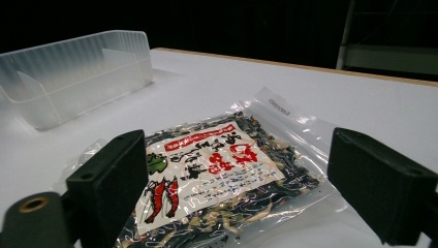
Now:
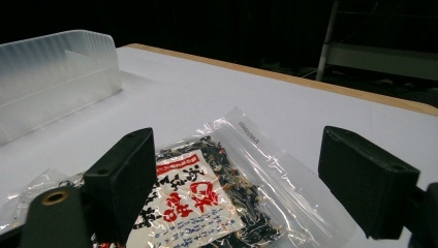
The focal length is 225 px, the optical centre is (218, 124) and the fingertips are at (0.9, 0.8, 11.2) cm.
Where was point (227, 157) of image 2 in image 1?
[261, 127]
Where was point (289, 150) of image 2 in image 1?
[321, 119]
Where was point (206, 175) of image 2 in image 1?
[243, 139]
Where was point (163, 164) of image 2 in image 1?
[202, 133]
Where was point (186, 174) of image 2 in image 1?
[225, 138]
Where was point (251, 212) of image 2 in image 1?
[290, 166]
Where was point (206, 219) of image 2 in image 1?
[248, 172]
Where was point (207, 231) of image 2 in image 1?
[250, 180]
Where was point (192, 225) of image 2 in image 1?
[236, 176]
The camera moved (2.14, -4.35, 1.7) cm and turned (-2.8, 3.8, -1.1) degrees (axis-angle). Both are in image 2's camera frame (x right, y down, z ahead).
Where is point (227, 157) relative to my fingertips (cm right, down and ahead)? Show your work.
In image 1: (261, 127)
Lens distortion: small
Without the rotation = (261, 127) rotated by (2.8, -3.8, 1.1) degrees = (246, 117)
Disparity in y = 117 - 157 = -40 px
Pixels from centre = 117 - 124 = -7 px
Depth = (focal length × move down - pixels from centre × move ahead) / disparity = (225 × (-4.35) - (-7) × 1.7) / (-40) = (-978.75 - (-11.9)) / (-40) = -966.85 / (-40) = 24.2 cm
Right of the camera = (x - centre x) × depth / focal length = (227 - 218) × 24.2 / 225 = 1.0 cm
Down from the camera = (y - centre y) × depth / focal length = (157 - 124) × 24.2 / 225 = 3.5 cm
Offset = (right, down, depth) - fingertips = (1.0, 3.5, 24.2) - (0.9, 0.8, 11.2) = (0.1, 2.7, 13.0) cm
If I closed now, would that point be between the fingertips? no
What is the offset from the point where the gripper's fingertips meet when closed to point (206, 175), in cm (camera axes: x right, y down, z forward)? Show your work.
In image 1: (243, 139)
Lens distortion: small
Without the rotation = (243, 139) rotated by (2.8, -3.8, 1.1) degrees = (228, 128)
Disparity in y = 128 - 175 = -47 px
Pixels from centre = 128 - 124 = 4 px
Depth = (focal length × move down - pixels from centre × move ahead) / disparity = (225 × (-4.35) - 4 × 1.7) / (-47) = (-978.75 - 6.8) / (-47) = -985.55 / (-47) = 21.0 cm
Right of the camera = (x - centre x) × depth / focal length = (206 - 218) × 21.0 / 225 = -1.1 cm
Down from the camera = (y - centre y) × depth / focal length = (175 - 124) × 21.0 / 225 = 4.8 cm
Offset = (right, down, depth) - fingertips = (-1.1, 4.8, 21.0) - (0.9, 0.8, 11.2) = (-2.0, 4.0, 9.8) cm
If I closed now, would that point be between the fingertips? no
